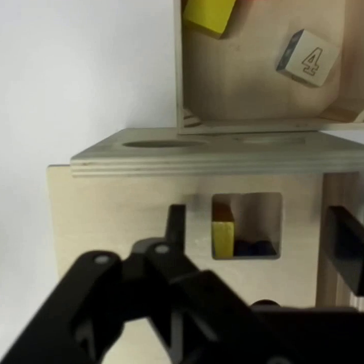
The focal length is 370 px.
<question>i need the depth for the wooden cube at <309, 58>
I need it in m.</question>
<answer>0.267 m</answer>
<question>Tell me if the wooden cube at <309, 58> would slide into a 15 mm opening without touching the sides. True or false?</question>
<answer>false</answer>
